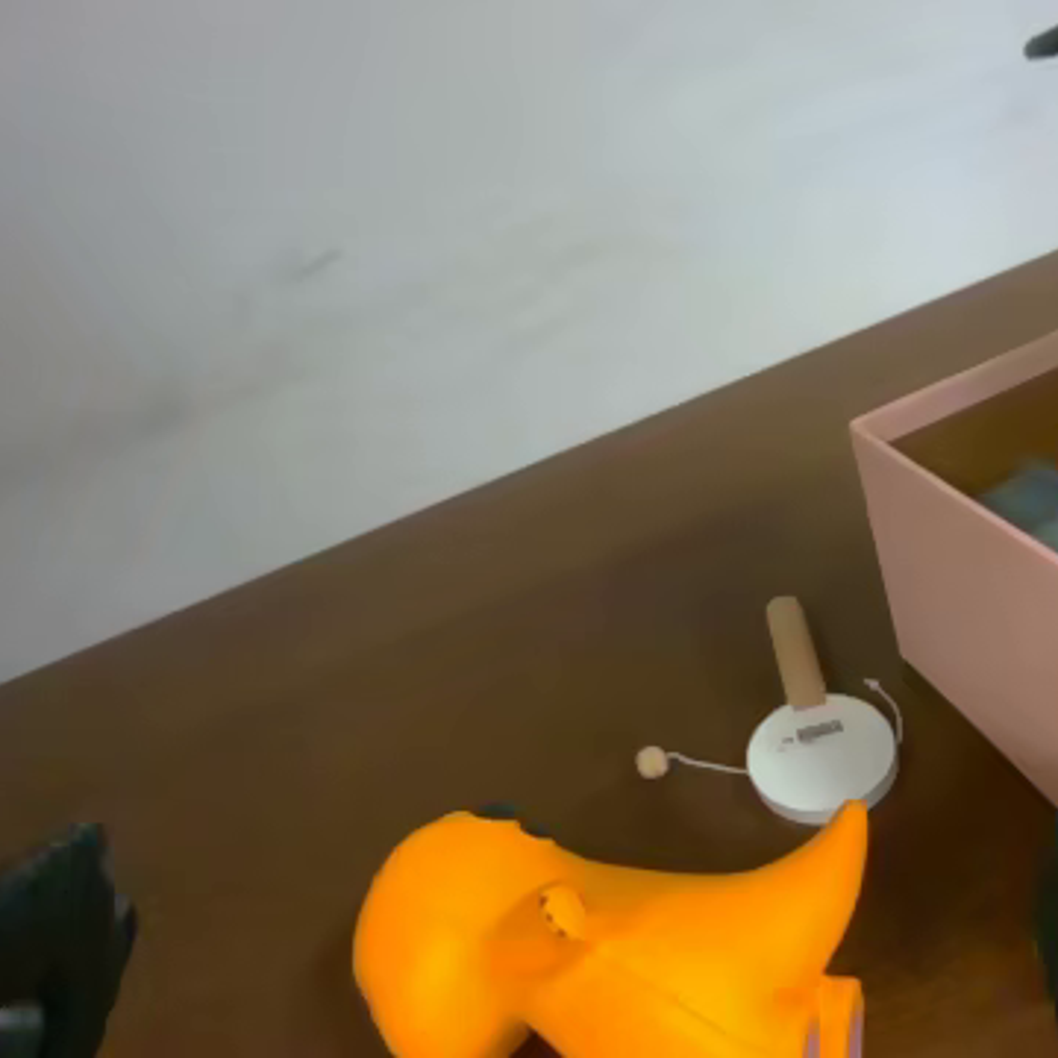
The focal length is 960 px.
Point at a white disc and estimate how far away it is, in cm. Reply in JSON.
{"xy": [824, 747], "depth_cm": 32.4}
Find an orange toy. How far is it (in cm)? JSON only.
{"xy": [521, 938], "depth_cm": 23.6}
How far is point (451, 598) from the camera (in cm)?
52.3
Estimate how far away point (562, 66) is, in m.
0.540
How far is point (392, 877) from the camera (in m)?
0.271
